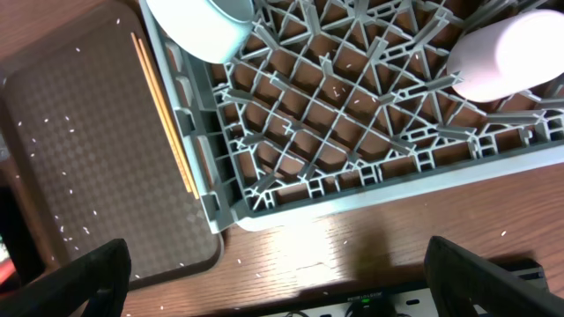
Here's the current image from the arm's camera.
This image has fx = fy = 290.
What depth would a depth sensor at the camera report for point <456, 142> in mm? Digits only.

323

Point <517, 159> farther than point <485, 65> by in mm? Digits only.

66

Checking: how far is point <328, 138> from my camera right now in mm? Digits only.

359

Point <485, 65> to point <456, 142>, how far in mm? Digits only.

106

Along the viewing direction, how far away is point <45, 66> in mm? Digits only.

440

How far does point <324, 276> lie from the point of view of this shot in mm? Digits only.

395

Could you estimate how far point <448, 132> is from the camera in mm? Digits only.

316

Judging from the image, how far is point <328, 138> from point <517, 159> in mm? Digits only.

205

